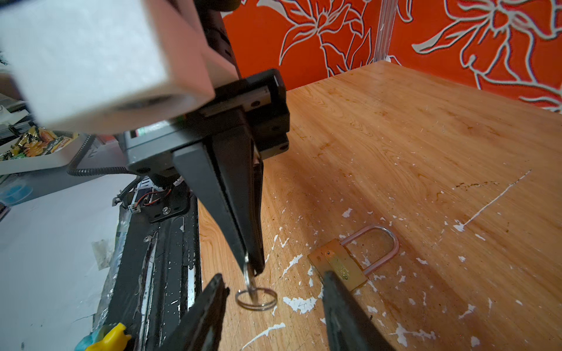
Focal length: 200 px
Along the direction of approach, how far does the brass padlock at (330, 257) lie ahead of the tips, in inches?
4.3
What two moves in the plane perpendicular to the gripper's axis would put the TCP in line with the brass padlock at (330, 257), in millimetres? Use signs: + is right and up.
[+73, -115]
